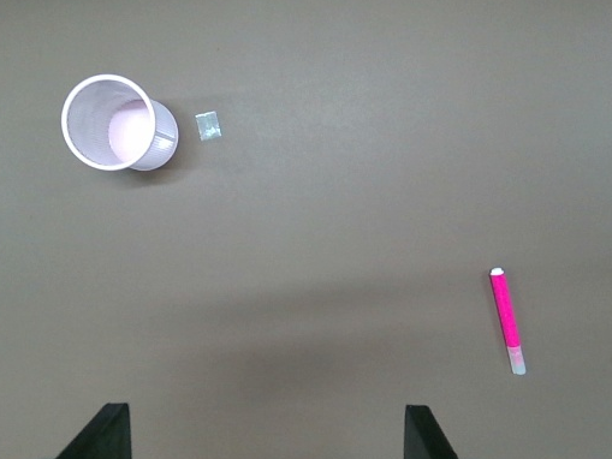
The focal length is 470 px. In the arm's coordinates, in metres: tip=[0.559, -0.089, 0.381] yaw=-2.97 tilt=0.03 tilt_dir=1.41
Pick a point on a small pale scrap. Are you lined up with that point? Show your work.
Small pale scrap: pixel (208, 126)
Going straight down, the gripper lands at: (293, 253)
Error right in the image ~ -0.094 m
Error up in the image ~ 0.147 m
Image right, in the arm's axes = (cos(yaw), sin(yaw)) = (cos(-2.97), sin(-2.97)) = (-0.985, -0.171)
Image up, in the arm's axes = (-sin(yaw), cos(yaw)) = (0.171, -0.985)
Move = error right * image right + error up * image up = -0.094 * (-0.985, -0.171) + 0.147 * (0.171, -0.985) = (0.118, -0.129) m
Goal = tip + move = (0.559, -0.089) + (0.118, -0.129) = (0.677, -0.218) m
Length of the move = sqrt(0.118**2 + (-0.129)**2) = 0.175 m
Lined up (within 0.02 m)? 0.175 >= 0.02, so no
